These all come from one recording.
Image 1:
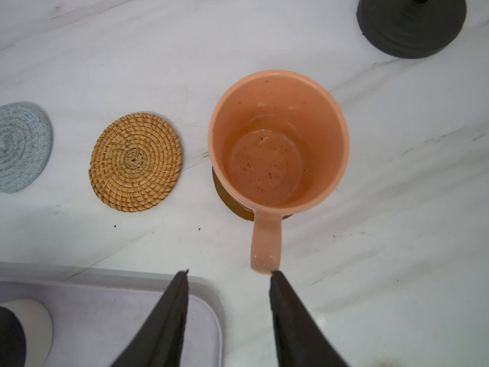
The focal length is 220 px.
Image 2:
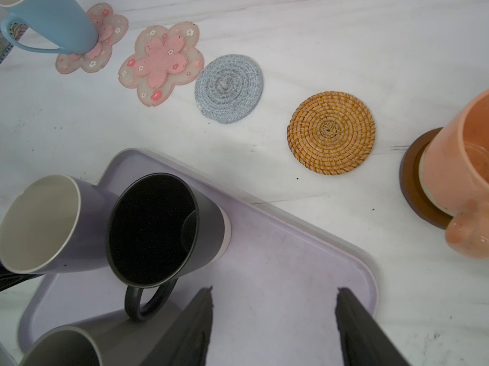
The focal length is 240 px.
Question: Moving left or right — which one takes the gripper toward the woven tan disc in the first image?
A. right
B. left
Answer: B.

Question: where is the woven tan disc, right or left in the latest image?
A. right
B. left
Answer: A.

